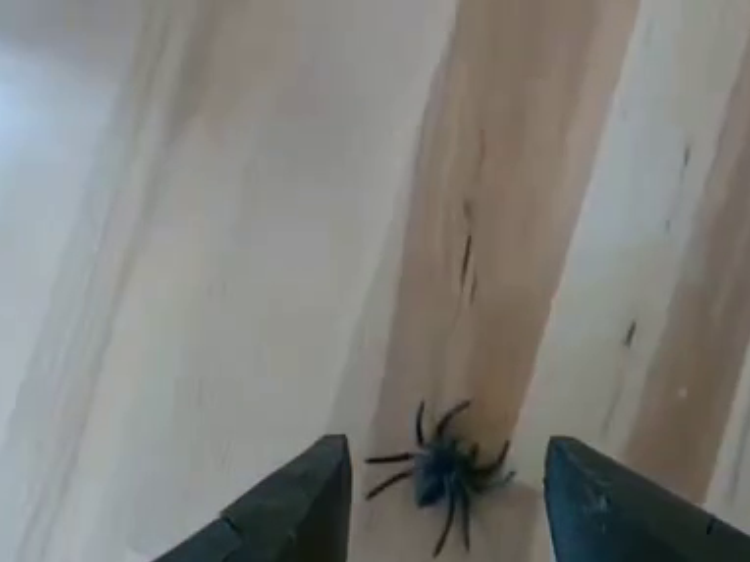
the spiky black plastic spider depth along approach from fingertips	0.035 meters
